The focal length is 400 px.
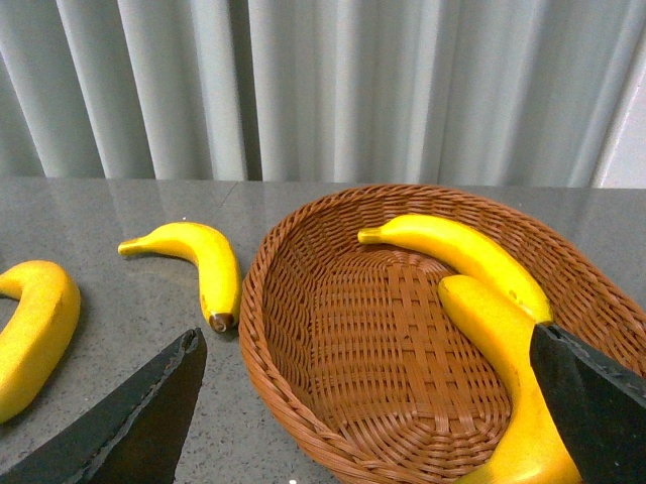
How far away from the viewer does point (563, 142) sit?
61.0 centimetres

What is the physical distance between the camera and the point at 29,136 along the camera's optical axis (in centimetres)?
65.1

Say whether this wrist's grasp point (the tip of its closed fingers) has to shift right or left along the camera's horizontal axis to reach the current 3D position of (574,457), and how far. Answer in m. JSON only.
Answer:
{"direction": "right", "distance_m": 0.047}

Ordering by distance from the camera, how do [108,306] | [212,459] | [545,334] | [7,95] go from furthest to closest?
[7,95], [108,306], [212,459], [545,334]

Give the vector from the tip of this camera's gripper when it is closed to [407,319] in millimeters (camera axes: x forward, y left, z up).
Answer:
(229, -60, -37)

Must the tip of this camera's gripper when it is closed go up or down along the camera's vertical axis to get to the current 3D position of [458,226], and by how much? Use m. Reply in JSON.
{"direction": "up", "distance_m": 0.042}

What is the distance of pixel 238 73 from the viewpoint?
0.576 metres

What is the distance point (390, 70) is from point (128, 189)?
431 millimetres

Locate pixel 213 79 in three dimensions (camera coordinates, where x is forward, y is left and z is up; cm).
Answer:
(57.4, 15.9, 24.1)

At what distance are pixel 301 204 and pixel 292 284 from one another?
0.243 meters

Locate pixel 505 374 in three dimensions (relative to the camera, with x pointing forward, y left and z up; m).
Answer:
(0.258, -0.117, -0.083)

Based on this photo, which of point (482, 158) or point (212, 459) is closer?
point (212, 459)

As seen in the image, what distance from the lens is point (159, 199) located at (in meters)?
0.579

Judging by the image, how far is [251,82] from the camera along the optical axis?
1.917ft

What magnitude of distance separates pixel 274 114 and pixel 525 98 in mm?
367

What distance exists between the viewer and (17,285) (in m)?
0.345

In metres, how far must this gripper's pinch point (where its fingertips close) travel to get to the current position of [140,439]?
0.051

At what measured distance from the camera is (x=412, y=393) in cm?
26.6

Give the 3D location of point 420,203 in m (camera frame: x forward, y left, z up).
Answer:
(0.426, -0.102, 0.046)

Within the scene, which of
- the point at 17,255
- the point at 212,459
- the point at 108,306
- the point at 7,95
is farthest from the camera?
the point at 7,95

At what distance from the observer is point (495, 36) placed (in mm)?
549

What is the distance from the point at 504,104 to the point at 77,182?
673 mm

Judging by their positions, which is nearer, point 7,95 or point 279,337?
point 279,337

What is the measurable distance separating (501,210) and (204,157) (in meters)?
0.486

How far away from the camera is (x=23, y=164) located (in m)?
0.682

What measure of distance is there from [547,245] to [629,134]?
37.5 centimetres
